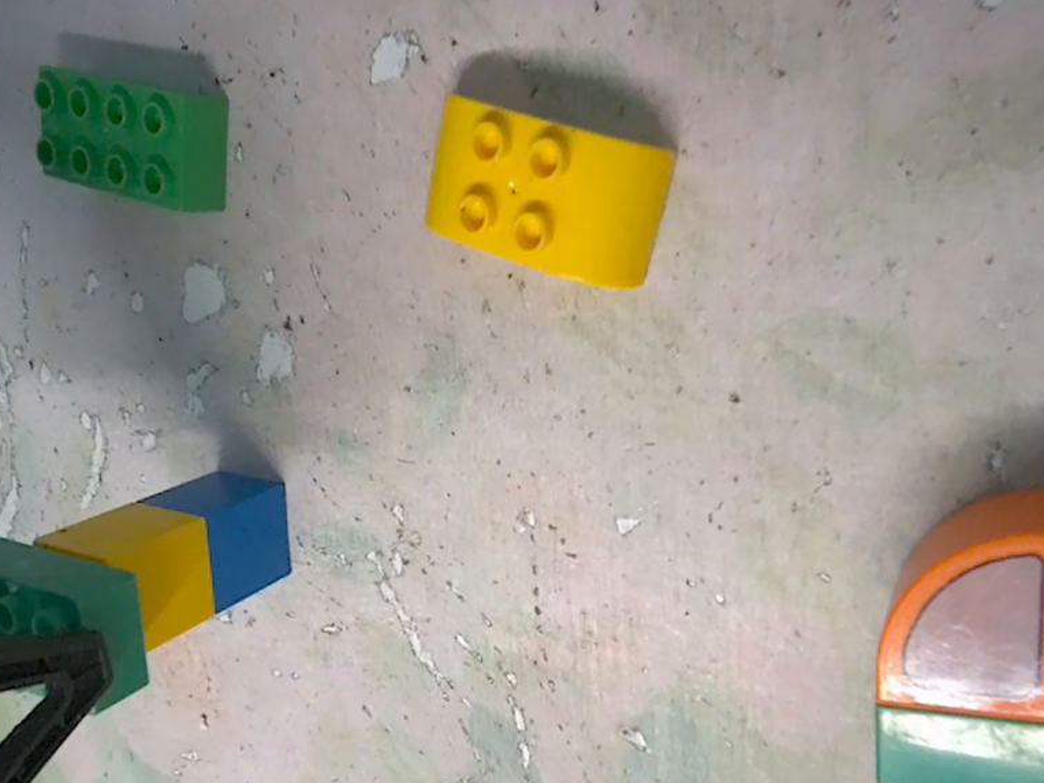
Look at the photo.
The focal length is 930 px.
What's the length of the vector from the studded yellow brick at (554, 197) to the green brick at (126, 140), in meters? 0.145 m.
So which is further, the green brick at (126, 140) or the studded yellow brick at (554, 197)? The green brick.
